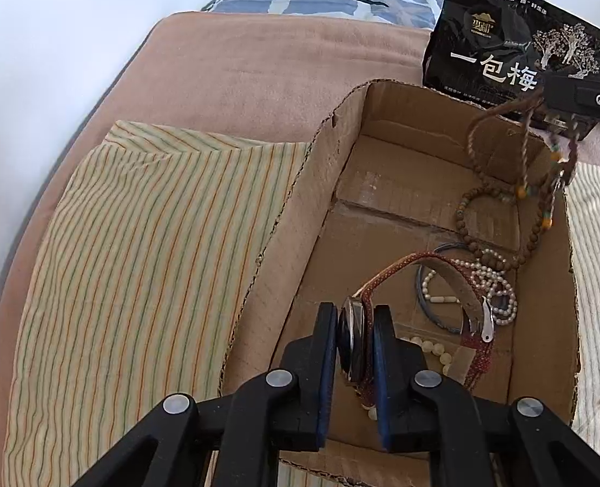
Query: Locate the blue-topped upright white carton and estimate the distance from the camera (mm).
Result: I can't see the blue-topped upright white carton here.
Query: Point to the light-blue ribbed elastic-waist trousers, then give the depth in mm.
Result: This photo doesn't show any light-blue ribbed elastic-waist trousers.
